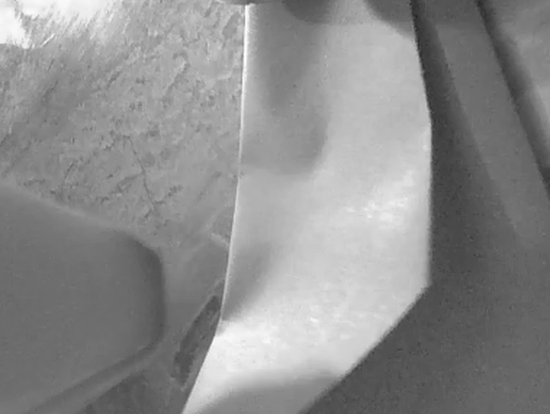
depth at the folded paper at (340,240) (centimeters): 8.3
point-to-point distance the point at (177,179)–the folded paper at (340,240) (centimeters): 4.8
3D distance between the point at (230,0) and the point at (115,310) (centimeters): 4.9
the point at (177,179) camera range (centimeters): 11.9
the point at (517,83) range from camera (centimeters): 7.0
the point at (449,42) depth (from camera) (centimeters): 7.2
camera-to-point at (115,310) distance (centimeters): 7.3
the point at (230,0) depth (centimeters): 8.7
